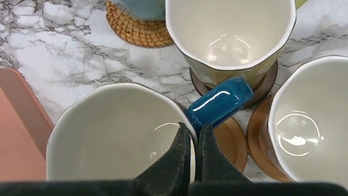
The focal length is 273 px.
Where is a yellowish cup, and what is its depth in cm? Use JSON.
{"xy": [228, 8], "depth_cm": 20.3}
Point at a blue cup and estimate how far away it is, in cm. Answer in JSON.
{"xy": [107, 132], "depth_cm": 16.5}
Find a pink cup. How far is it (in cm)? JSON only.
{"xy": [342, 126], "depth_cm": 21.2}
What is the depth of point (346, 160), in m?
0.193
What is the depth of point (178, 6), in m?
0.178
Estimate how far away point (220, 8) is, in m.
0.203
